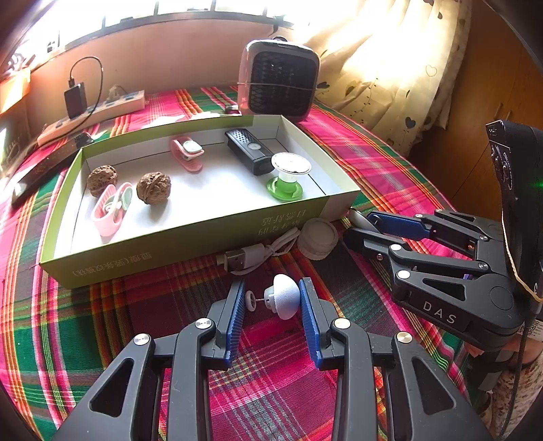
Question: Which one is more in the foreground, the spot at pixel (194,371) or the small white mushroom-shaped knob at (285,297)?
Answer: the spot at pixel (194,371)

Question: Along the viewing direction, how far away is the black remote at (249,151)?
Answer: 184 millimeters

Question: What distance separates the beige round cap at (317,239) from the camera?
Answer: 143 millimeters

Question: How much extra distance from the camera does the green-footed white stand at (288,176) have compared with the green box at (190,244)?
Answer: 50 millimeters

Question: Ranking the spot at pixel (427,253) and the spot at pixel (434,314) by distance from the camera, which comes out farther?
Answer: the spot at pixel (427,253)

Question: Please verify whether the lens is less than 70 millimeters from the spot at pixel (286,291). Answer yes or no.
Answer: no

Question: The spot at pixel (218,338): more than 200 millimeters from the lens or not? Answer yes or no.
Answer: no

